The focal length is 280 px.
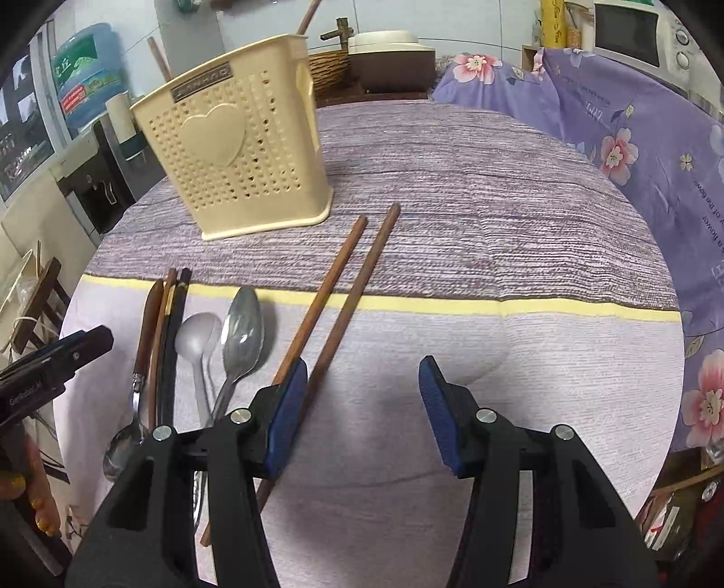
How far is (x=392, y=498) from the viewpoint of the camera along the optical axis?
0.319 feet

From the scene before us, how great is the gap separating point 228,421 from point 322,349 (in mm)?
82

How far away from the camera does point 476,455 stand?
64mm

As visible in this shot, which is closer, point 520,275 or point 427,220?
point 520,275

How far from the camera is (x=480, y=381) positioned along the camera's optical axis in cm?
12.7

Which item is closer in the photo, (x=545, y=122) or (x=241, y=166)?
(x=241, y=166)

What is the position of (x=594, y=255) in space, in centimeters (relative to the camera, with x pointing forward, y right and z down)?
(16.1, 18.3, -2.9)

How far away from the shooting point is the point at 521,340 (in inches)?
5.35

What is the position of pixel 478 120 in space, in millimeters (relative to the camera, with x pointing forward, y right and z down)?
(366, 192, -282)

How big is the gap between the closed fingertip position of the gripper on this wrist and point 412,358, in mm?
28

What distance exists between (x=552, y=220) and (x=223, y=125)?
269 mm

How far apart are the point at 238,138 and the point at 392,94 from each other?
631 mm

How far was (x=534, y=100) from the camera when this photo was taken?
0.53 metres

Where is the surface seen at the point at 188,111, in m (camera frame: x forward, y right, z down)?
(0.139, -0.125, -0.129)

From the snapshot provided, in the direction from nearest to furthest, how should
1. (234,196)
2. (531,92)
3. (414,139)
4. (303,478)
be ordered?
(303,478) → (234,196) → (414,139) → (531,92)

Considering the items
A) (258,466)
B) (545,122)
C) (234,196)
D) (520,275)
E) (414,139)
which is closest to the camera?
(258,466)

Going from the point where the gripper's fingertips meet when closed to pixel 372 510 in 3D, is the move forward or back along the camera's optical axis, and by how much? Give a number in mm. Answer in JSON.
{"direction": "back", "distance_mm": 35}

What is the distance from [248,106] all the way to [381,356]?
0.18 metres

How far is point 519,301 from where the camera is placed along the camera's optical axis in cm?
15.2

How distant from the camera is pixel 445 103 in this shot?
445mm

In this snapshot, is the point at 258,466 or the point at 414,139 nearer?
the point at 258,466

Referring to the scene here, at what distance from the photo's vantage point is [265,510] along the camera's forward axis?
0.10m

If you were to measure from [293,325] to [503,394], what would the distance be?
0.412ft

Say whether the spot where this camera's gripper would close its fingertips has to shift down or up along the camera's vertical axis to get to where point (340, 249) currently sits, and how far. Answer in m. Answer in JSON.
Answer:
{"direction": "up", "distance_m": 0.067}

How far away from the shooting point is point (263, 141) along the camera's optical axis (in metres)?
0.17

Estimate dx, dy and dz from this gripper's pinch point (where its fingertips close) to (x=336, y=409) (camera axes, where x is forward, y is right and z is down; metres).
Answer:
(0.000, -0.014, 0.022)

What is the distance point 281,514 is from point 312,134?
0.815ft
